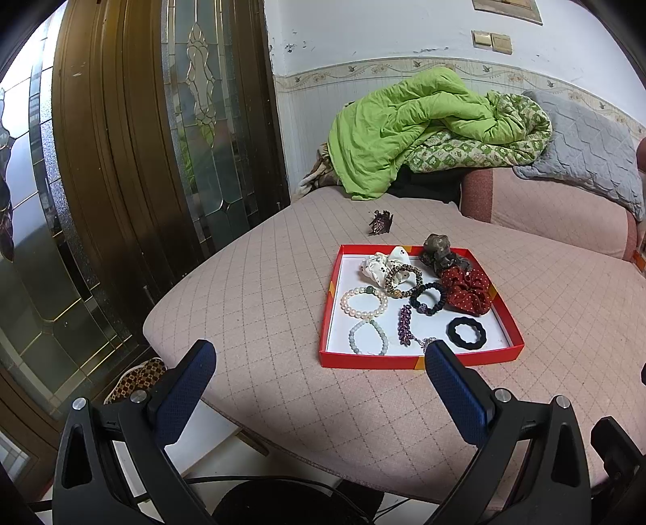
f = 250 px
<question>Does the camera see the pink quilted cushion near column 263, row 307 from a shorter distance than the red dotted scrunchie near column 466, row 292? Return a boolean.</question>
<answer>False</answer>
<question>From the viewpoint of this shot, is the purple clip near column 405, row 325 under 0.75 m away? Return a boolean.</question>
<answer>True</answer>
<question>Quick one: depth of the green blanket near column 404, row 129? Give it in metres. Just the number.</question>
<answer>0.706</answer>
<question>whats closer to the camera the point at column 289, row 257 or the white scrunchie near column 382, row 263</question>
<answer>white scrunchie near column 382, row 263</answer>
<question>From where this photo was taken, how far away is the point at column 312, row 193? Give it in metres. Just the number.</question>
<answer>0.888</answer>
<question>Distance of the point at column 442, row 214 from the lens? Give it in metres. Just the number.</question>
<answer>0.661</answer>
